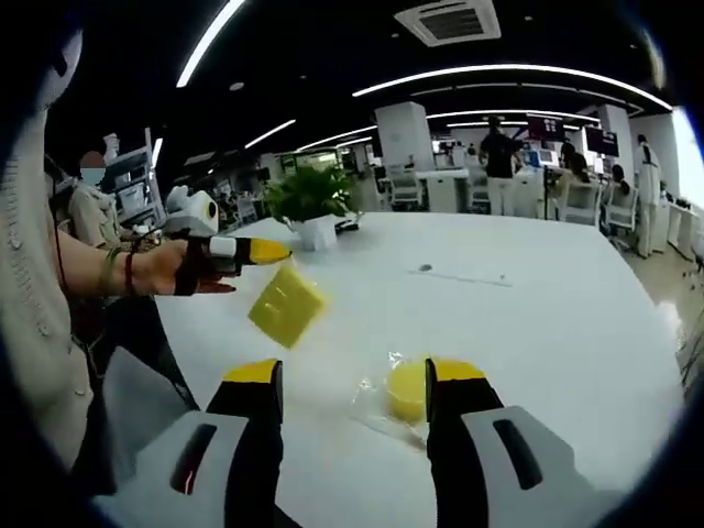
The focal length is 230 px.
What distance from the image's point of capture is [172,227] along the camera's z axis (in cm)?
23.4

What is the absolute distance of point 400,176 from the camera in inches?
130.44

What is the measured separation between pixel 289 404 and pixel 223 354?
218mm

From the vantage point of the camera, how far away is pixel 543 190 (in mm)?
2333

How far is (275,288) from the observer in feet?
0.864

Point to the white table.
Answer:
[550,331]

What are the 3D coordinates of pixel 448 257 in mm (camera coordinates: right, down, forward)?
(279, -6, 645)

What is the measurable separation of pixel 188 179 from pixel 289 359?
6.169 metres

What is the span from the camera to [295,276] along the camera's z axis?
0.265 m

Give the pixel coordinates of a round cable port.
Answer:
[425,268]

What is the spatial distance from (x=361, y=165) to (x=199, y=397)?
19.110 ft

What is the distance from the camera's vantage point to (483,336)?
0.344m

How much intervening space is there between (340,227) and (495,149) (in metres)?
2.315

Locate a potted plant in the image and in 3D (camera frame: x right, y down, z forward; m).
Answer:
(311,204), at (-0.146, -0.197, 0.792)

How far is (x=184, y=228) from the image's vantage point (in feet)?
0.781

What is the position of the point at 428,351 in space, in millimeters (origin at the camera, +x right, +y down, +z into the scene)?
(124, 151, 349)

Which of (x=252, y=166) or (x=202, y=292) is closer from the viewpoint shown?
(x=202, y=292)

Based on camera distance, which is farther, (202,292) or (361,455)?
(202,292)

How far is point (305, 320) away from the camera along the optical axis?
260mm

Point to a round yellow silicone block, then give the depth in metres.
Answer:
(406, 389), 0.252 metres

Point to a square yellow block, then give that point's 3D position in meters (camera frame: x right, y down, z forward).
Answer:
(286, 306), at (-0.078, 0.054, 0.261)

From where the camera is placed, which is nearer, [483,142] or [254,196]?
[483,142]
